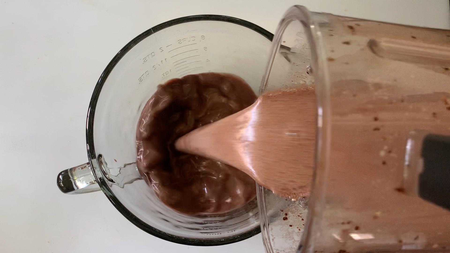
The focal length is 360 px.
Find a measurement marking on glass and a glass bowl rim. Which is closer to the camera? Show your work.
Measurement marking on glass: pixel (183, 52), depth: about 34.1 cm
Glass bowl rim: pixel (91, 132), depth: about 29.8 cm
Depths: 29.8 < 34.1
Closer to the camera: glass bowl rim
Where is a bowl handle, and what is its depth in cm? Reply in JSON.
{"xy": [77, 180], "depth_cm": 31.4}
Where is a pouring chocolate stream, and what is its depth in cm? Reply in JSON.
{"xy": [265, 140], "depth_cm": 24.2}
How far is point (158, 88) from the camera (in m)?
0.35
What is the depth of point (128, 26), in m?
0.38
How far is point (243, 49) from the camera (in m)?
0.34
